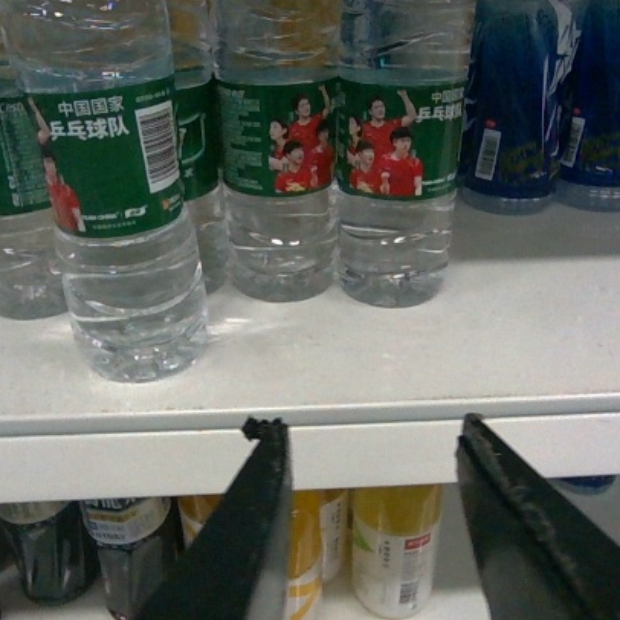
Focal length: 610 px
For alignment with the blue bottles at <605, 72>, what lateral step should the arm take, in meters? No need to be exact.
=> 0.19 to the right
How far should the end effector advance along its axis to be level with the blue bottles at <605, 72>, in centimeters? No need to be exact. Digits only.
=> 37
